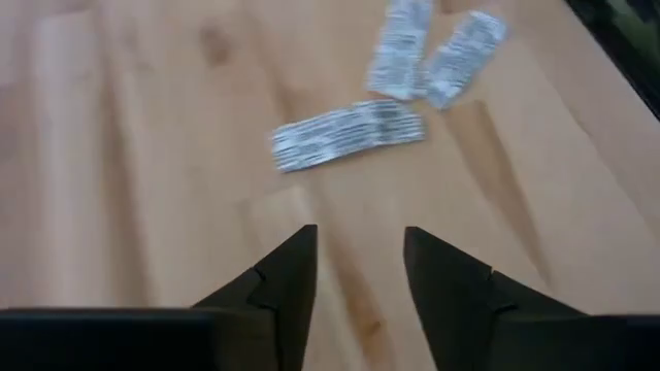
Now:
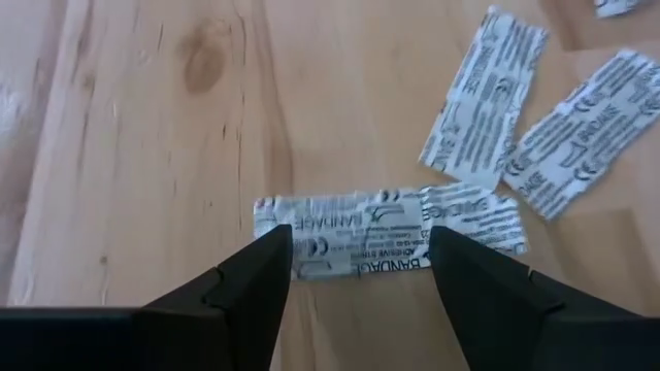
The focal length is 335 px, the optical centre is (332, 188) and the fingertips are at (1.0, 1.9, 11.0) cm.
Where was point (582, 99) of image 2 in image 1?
[452, 42]
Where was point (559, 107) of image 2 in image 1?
[439, 48]
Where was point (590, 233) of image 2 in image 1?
[462, 115]
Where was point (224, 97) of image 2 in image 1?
[237, 66]
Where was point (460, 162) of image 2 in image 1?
[389, 85]
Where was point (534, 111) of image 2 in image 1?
[427, 53]
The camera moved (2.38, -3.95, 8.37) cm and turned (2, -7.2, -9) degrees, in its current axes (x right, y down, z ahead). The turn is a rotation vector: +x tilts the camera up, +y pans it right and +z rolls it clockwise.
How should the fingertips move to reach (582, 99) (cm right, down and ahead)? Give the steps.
In image 1: (452, 42)
Lens distortion: small
With the camera's turn undone = (452, 42) rotated by (-2, 7.2, 9) degrees = (522, 72)
Disparity in x = 522 − 582 = -60 px
Pixels from centre = 522 − 332 = 190 px
Depth = (focal length × move right − pixels from centre × move ahead) ÷ disparity = (335 × 2.38 − 190 × 8.37) ÷ (-60) = (797.3 − 1590.3) ÷ (-60) = -793 ÷ (-60) = 13.2 cm
Right of the camera ≈ 10.0 cm
Down from the camera ≈ -3.6 cm
From the fingertips = (right, down, depth) − fingertips = (10.0, -3.6, 13.2) − (1.0, 1.9, 11.0) = (9.0, -5.5, 2.2) cm
Between the fingers? no
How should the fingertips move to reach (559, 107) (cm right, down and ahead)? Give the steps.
In image 1: (439, 48)
Lens distortion: small
With the camera's turn undone = (439, 48) rotated by (-2, 7.2, 9) degrees = (507, 77)
Disparity in x = 507 − 559 = -52 px
Pixels from centre = 507 − 332 = 175 px
Depth = (focal length × move right − pixels from centre × move ahead) ÷ disparity = (335 × 2.38 − 175 × 8.37) ÷ (-52) = (797.3 − 1464.75) ÷ (-52) = -667.45 ÷ (-52) = 12.8 cm
Right of the camera = (x − centre x) × depth ÷ focal length = (559 − 332) × 12.8 ÷ 335 = 8.7 cm
Down from the camera = (y − centre y) × depth ÷ focal length = (107 − 188) × 12.8 ÷ 335 = -3.1 cm
From the fingertips = (right, down, depth) − fingertips = (8.7, -3.1, 12.8) − (1.0, 1.9, 11.0) = (7.7, -5.0, 1.8) cm
Between the fingers? no
